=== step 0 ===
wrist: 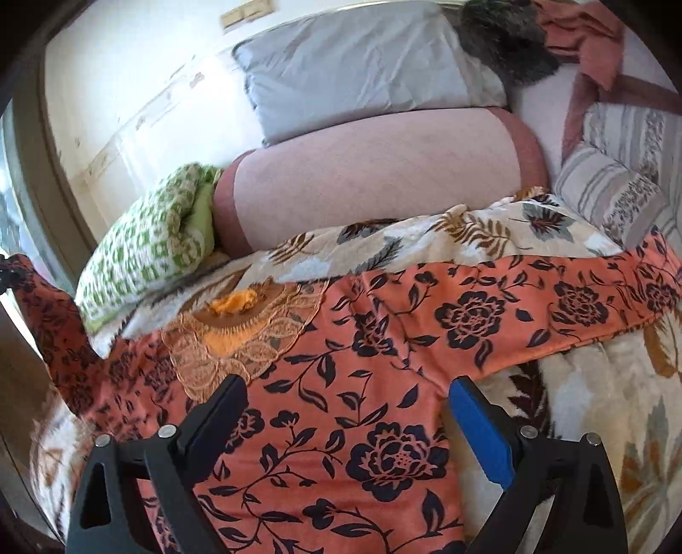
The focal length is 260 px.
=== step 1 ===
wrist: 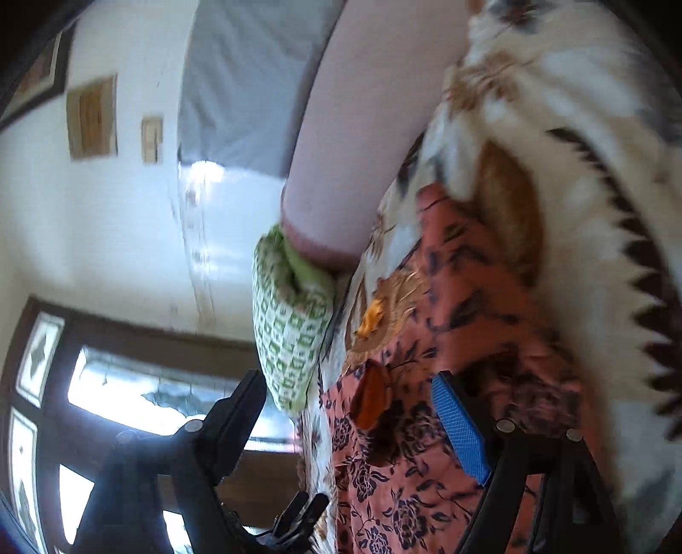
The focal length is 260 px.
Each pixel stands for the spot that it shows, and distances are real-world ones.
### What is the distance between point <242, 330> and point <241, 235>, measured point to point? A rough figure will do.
665 millimeters.

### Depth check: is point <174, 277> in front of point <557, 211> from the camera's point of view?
No.

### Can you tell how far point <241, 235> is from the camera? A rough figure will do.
913 millimeters.

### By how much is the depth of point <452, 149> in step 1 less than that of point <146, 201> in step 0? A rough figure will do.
225 millimeters.

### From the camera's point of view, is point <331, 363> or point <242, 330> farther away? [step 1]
Point <242, 330>.

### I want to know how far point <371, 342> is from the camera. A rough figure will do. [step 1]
382 millimeters.

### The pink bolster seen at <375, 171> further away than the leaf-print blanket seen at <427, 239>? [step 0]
Yes.

